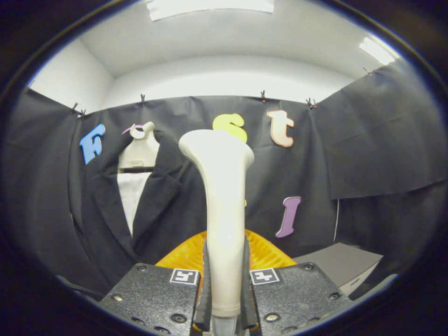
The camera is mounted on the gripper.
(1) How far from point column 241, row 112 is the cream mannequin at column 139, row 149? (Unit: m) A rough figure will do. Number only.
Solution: 0.76
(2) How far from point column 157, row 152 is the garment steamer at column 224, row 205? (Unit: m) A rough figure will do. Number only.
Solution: 0.26
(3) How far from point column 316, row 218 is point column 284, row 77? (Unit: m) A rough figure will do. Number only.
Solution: 1.40
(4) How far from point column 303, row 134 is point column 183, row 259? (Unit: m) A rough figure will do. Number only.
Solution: 1.07
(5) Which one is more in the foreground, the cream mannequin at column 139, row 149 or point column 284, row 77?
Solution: cream mannequin at column 139, row 149
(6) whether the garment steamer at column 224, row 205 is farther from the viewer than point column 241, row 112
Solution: No.
